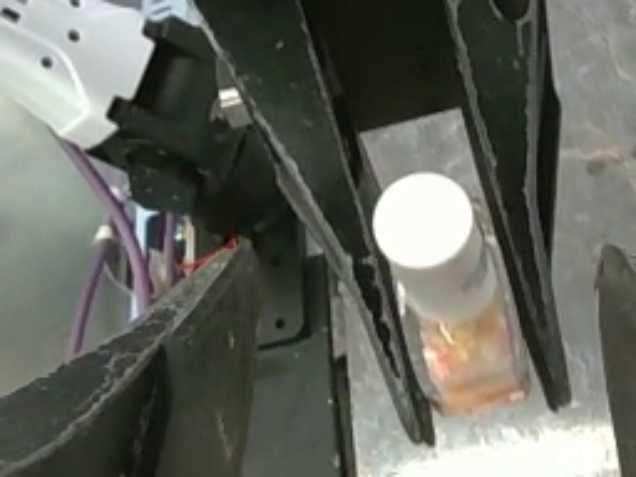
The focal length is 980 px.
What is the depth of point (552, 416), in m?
0.49
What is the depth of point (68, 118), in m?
0.47
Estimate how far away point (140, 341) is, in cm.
10.7
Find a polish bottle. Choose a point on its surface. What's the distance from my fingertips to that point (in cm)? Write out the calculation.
Where the fingertips would meet: pixel (429, 277), depth: about 14.9 cm
Polish bottle: pixel (438, 249), depth: about 14.5 cm
Ahead = object depth - fingertip depth = 14.5 - 14.9 = -0.4 cm
Right of the fingertips: about 0.1 cm
Down from the fingertips: about -0.5 cm
Straight-line distance = sqrt(ahead^2 + right^2 + down^2) = sqrt((-0.4)^2 + 0.1^2 + (-0.5)^2) = 0.6 cm
